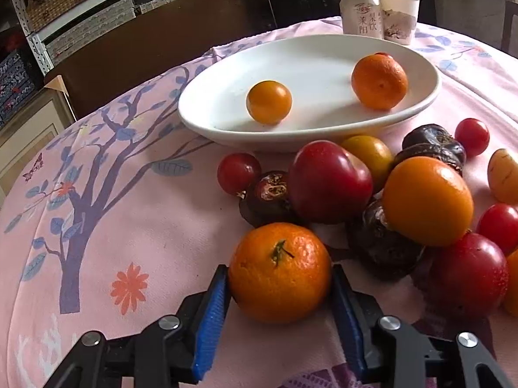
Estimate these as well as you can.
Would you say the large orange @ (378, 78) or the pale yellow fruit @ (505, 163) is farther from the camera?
The large orange
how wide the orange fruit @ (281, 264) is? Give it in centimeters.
~4.2 centimeters
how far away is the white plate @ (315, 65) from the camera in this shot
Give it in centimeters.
~30.3 centimeters
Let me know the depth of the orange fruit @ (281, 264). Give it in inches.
~4.0 inches
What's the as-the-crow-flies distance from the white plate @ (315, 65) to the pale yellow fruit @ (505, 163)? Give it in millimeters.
~253 millimeters
